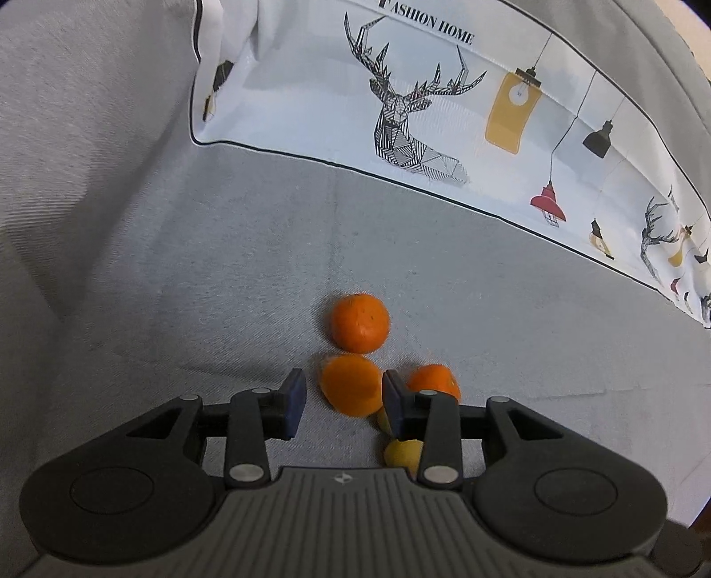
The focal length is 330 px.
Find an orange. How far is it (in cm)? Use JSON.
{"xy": [359, 318], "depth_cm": 20.7}
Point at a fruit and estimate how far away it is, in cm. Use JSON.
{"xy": [438, 378], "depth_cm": 20.7}
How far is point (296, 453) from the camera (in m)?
0.181
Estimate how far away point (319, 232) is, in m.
0.262
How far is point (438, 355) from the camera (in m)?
0.247
